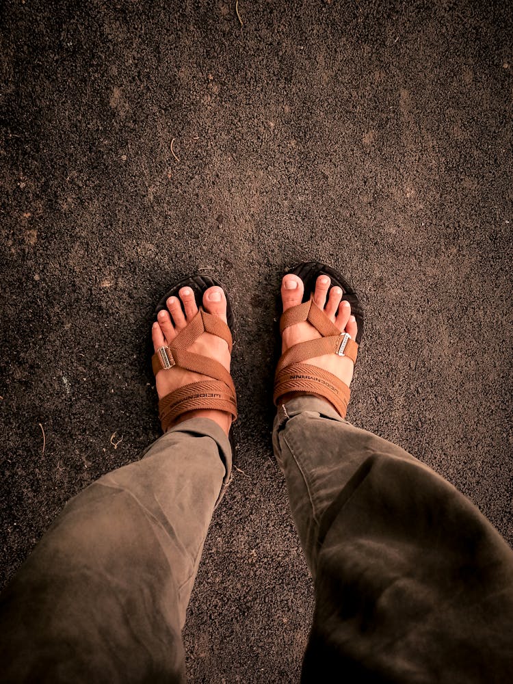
<question>How wide is the sandal at pixel column 319, row 346 where the fingers would close on it, in centimetres? Tell me briefly.</question>
<answer>Probably around 10.0 cm.</answer>
<question>How far does the camera sit from the sandal at pixel column 319, row 346, in centimetres? Tell me briefly.</question>
<answer>Looks like 60.7 cm.</answer>
